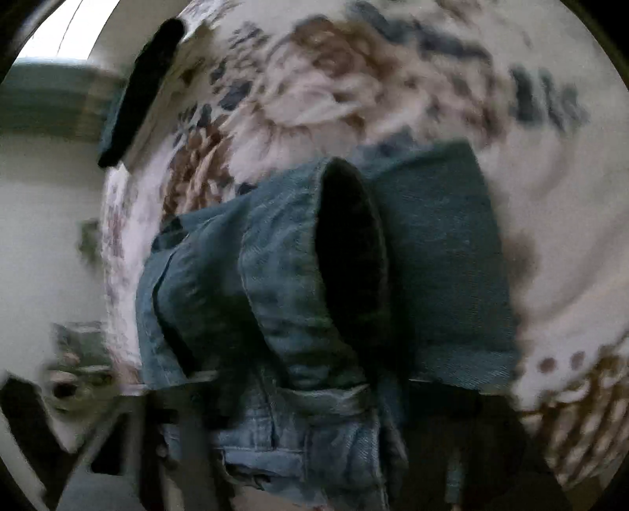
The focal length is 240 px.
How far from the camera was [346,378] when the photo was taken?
3.92 inches
